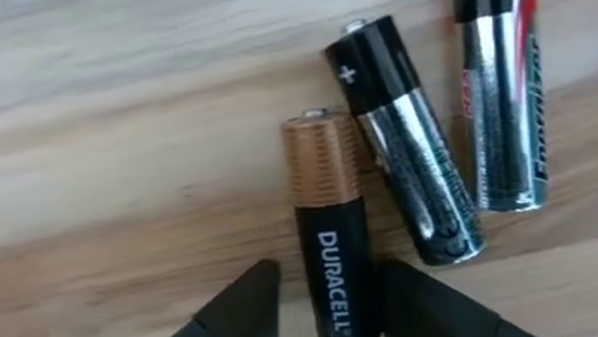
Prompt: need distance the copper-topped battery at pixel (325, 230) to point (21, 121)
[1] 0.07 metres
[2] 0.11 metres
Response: 1

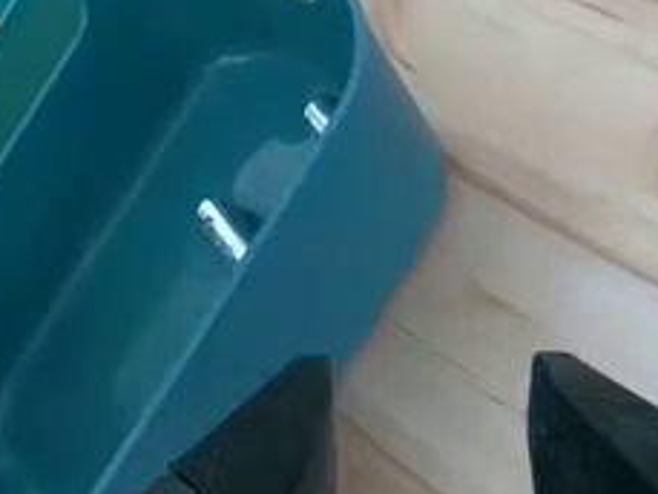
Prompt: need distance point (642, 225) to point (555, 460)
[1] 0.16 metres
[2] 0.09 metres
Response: 1

